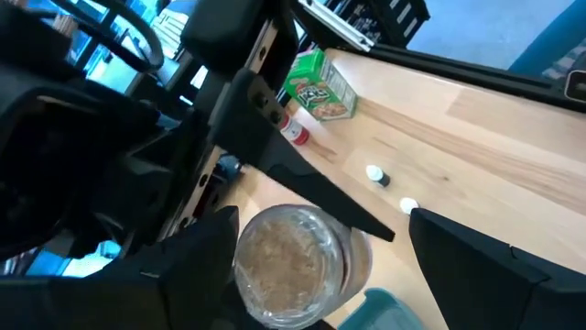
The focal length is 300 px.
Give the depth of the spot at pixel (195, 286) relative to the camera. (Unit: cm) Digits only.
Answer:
7.3
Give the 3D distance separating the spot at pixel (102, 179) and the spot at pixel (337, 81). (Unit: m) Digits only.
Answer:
0.389
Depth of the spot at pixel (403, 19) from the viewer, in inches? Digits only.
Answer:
26.0
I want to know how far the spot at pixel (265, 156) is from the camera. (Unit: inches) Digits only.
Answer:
4.4
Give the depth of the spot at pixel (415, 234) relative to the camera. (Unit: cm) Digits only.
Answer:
10.3
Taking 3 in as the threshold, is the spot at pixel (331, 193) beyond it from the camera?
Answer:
Yes
